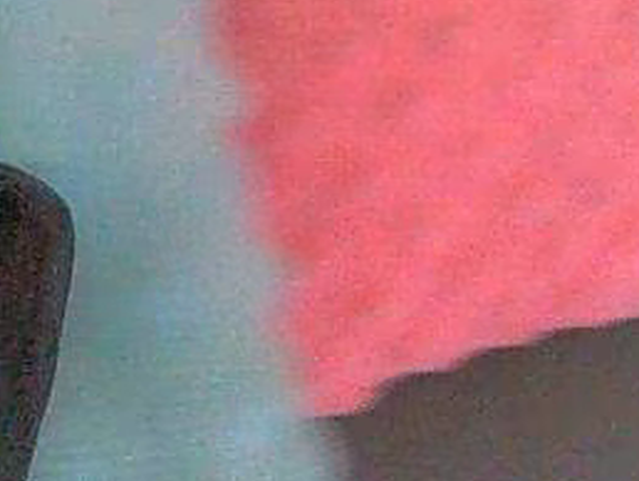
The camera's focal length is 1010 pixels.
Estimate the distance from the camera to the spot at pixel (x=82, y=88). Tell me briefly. Maybe 12.6 cm.
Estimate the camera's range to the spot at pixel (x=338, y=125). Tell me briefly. 22.1 cm or so.
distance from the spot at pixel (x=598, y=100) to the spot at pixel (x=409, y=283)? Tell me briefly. About 7.5 cm, straight-line.
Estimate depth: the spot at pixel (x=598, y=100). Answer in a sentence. It's roughly 26.1 cm from the lens.
